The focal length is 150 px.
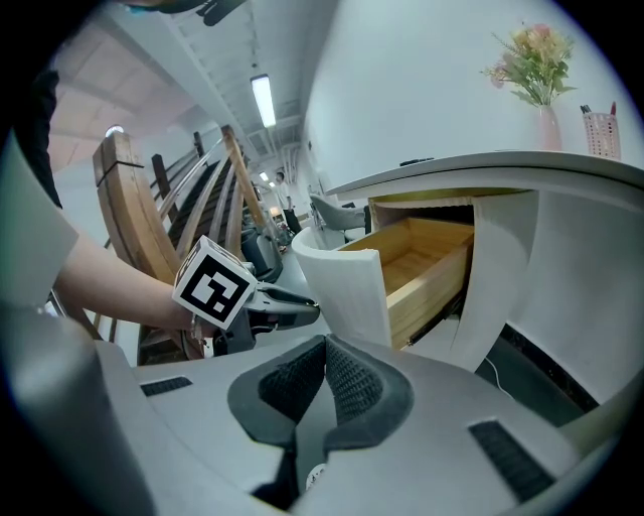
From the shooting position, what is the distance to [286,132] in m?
2.89

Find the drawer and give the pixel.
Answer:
(422, 262)

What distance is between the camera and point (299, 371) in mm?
69

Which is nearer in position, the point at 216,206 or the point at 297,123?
the point at 216,206

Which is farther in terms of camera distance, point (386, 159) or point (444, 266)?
point (386, 159)

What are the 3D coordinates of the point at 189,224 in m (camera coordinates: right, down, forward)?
(-0.784, -0.196, 0.708)

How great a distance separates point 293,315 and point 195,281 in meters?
0.13

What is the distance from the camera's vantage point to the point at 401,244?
1.252ft

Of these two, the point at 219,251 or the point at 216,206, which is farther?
the point at 216,206

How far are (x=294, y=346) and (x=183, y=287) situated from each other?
0.411 ft

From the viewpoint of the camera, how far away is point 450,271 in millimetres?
196

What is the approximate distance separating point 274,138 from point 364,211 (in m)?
3.61

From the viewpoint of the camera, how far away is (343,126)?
1.25 metres

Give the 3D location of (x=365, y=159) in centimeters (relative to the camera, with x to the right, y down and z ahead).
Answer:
(36.4, -86.0, 118.0)

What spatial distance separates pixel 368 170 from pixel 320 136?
1415 millimetres

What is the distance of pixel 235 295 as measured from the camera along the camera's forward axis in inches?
5.67

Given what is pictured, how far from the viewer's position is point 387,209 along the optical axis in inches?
14.92

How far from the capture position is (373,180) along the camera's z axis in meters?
0.16
